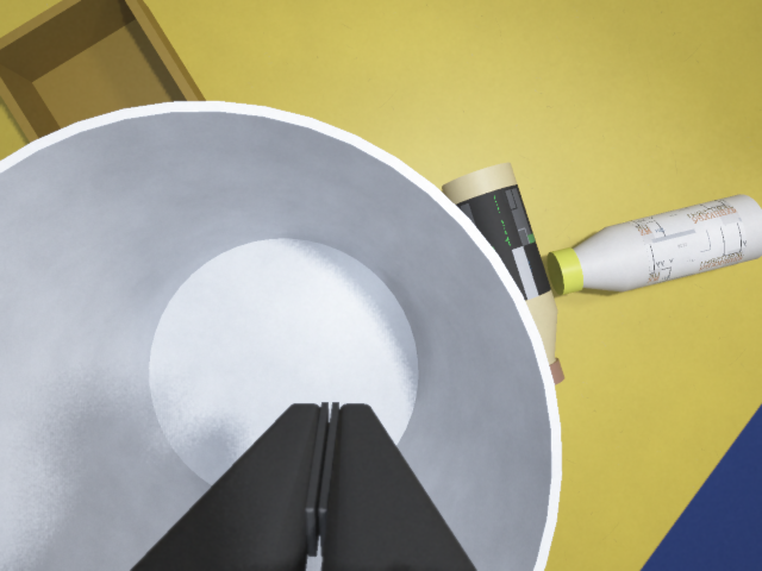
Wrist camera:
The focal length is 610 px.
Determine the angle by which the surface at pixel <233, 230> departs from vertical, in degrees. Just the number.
9

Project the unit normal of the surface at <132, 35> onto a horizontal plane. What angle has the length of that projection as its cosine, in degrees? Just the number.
90

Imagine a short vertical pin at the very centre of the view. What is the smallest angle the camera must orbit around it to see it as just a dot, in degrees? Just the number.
1

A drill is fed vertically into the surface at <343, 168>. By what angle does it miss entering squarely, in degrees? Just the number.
81

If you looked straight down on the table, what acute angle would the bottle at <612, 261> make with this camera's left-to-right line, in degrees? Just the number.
14

